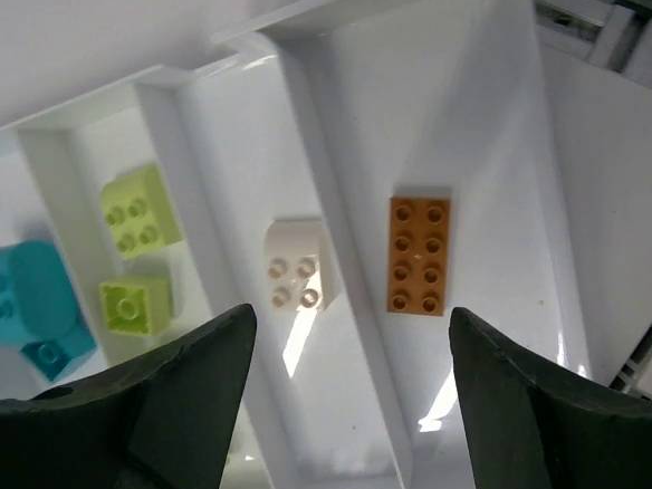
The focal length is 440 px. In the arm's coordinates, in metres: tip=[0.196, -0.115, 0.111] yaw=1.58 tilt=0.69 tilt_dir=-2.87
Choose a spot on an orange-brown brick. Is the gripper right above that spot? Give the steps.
Orange-brown brick: at (418, 269)
Spot straight below the gripper: (393, 261)
Offset right in the picture ≈ 0.013 m
Offset up in the picture ≈ -0.004 m
Picture right, in the arm's axes = (cos(yaw), sin(yaw)) = (cos(1.58), sin(1.58)) = (-0.009, 1.000)
Picture up, in the arm's axes = (-sin(yaw), cos(yaw)) = (-1.000, -0.009)
Move = offset right · picture right + offset up · picture up = 0.013 · (-0.009, 1.000) + (-0.004) · (-1.000, -0.009) = (0.004, 0.013) m
Target = tip + move = (0.196, -0.115) + (0.004, 0.013) = (0.200, -0.102) m
Distance to move = √(0.004² + 0.013²) = 0.014 m
Lined up (within 0.02 m)? 0.014 < 0.02, so yes
